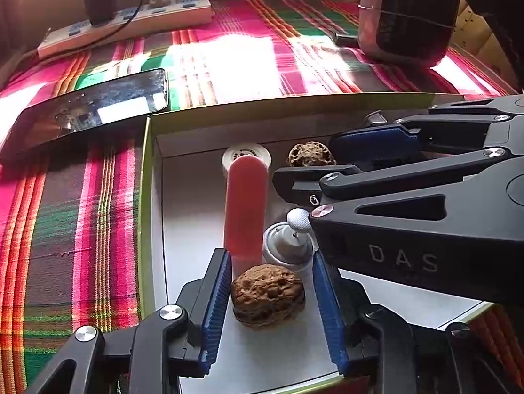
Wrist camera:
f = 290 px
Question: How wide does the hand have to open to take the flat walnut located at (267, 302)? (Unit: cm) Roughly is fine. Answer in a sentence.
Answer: From the image, the width of the flat walnut located at (267, 302) is estimated at 3 cm.

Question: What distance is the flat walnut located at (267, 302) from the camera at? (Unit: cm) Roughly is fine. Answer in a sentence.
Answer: The distance between the lens and the flat walnut located at (267, 302) is 10 cm.

